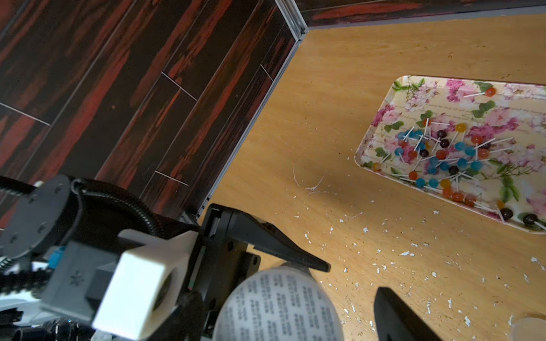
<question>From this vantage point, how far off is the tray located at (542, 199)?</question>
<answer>About 27.8 cm.</answer>
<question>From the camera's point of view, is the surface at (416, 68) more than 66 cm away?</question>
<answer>no</answer>
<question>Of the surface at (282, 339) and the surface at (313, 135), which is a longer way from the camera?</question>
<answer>Probably the surface at (313, 135).</answer>
